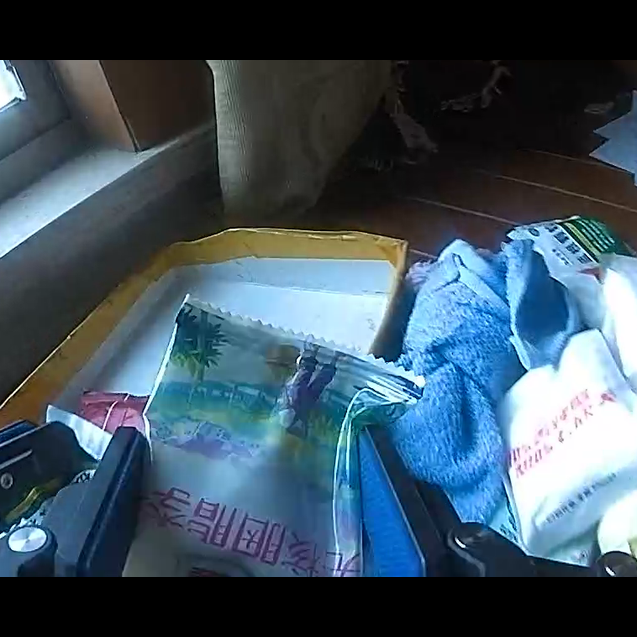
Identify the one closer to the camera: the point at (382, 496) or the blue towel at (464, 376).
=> Comparing how far the point at (382, 496) and the blue towel at (464, 376) are from the camera, the nearer is the point at (382, 496).
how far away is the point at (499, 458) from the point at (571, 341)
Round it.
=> The distance separating the point at (571, 341) and the point at (499, 458) is roughly 2 inches.
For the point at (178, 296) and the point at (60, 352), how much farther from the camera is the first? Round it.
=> The point at (178, 296) is farther from the camera than the point at (60, 352) by 3 inches.
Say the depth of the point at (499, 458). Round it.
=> The camera depth at the point at (499, 458) is 8 inches.
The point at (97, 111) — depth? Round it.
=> Looking through the camera, the point at (97, 111) is about 14 inches away.
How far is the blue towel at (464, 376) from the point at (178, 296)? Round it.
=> A straight line from the blue towel at (464, 376) to the point at (178, 296) would be 8 inches long.
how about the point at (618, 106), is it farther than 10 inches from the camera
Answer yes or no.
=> Yes.
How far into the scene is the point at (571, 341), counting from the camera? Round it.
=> The point at (571, 341) lies at roughly 8 inches from the camera.
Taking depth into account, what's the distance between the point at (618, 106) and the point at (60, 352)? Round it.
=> Between the point at (618, 106) and the point at (60, 352), the distance is 23 inches.
